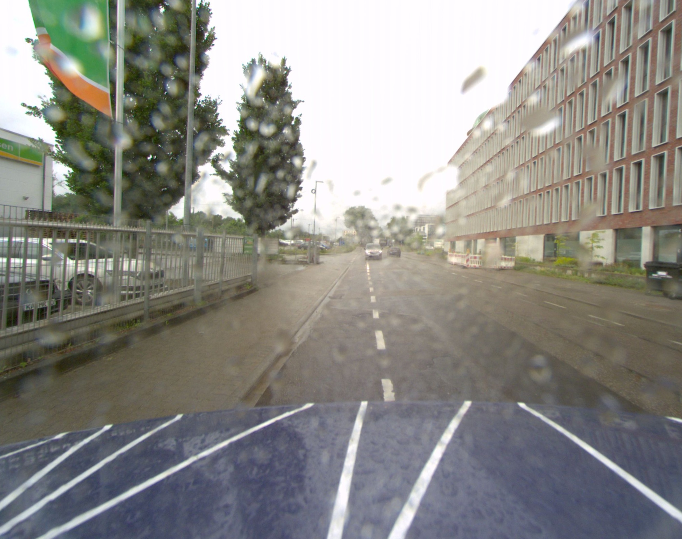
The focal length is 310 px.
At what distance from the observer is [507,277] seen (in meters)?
19.8

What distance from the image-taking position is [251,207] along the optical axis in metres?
20.9

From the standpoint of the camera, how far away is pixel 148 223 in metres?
10.4

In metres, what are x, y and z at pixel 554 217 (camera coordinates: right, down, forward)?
(18.45, -4.48, 24.77)

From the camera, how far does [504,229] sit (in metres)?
35.6

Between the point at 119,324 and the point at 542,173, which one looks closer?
the point at 119,324

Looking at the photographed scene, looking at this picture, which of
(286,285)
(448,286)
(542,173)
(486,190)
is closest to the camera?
(286,285)

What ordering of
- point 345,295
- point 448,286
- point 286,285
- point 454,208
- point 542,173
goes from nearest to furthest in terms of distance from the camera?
point 345,295 < point 286,285 < point 448,286 < point 542,173 < point 454,208

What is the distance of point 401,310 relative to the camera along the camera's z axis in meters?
8.11

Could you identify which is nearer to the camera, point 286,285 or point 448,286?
point 286,285

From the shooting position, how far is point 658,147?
48.7 ft

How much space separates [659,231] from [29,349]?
23766mm

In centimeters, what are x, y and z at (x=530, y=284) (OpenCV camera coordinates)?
(1004, 78, 1549)

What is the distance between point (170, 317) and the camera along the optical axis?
6.34m

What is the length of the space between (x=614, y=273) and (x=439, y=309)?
1400 cm

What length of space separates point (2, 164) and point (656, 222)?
39955 mm

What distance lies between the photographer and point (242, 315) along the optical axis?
7252mm

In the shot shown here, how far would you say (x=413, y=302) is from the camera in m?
9.31

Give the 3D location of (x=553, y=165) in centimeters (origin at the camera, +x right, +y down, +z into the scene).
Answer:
(1897, -919, 2530)

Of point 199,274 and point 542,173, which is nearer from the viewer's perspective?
point 199,274

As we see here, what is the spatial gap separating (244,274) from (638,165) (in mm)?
22168

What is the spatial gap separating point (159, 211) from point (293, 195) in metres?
12.6

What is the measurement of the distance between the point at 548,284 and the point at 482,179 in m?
33.8
